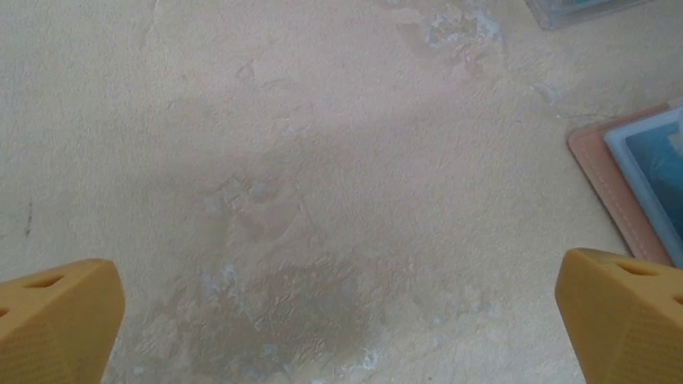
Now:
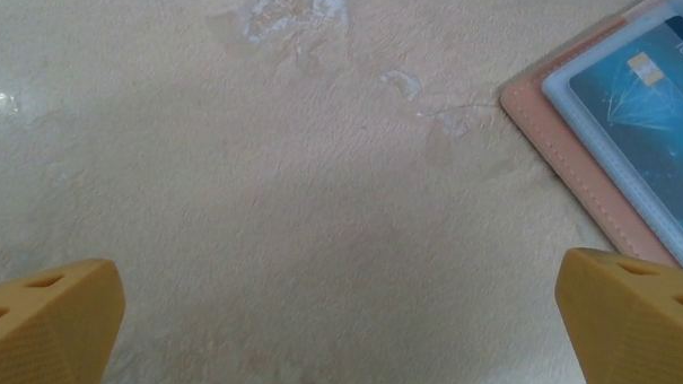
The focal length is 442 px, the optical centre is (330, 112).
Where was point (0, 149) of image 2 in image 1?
[238, 102]
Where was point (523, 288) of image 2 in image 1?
[638, 249]
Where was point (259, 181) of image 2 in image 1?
[443, 150]
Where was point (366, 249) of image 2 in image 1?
[524, 208]
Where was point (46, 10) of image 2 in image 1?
[269, 2]
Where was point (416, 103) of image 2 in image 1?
[555, 108]
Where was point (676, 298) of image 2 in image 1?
on the gripper
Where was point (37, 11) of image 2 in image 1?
[262, 2]
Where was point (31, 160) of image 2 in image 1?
[263, 114]
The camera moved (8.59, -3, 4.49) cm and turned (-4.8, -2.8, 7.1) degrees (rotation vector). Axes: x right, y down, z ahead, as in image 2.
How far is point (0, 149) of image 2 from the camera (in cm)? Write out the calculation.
Match in image 1: (238, 102)
Lens distortion: small
With the camera's turn undone = (238, 102) rotated by (4.8, 2.8, -7.1) degrees = (257, 75)
Parallax in x = 257 - 0 = 257 px
Pixels from centre = 257 - 330 = -73 px
Depth = (focal length * move right - pixels from centre * move ahead) / parallax = (442 * 8.59 - (-73) * 4.49) / 257 = (3796.78 - (-327.77)) / 257 = 4124.55 / 257 = 16.0 cm
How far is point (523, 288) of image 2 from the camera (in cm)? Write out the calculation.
Match in image 1: (638, 249)
Lens distortion: small
With the camera's turn undone = (638, 249) rotated by (4.8, 2.8, -7.1) degrees = (678, 173)
Parallax in x = 678 - 523 = 155 px
Pixels from centre = 678 - 330 = 348 px
Depth = (focal length * move right - pixels from centre * move ahead) / parallax = (442 * 8.59 - 348 * 4.49) / 155 = (3796.78 - 1562.52) / 155 = 2234.26 / 155 = 14.4 cm
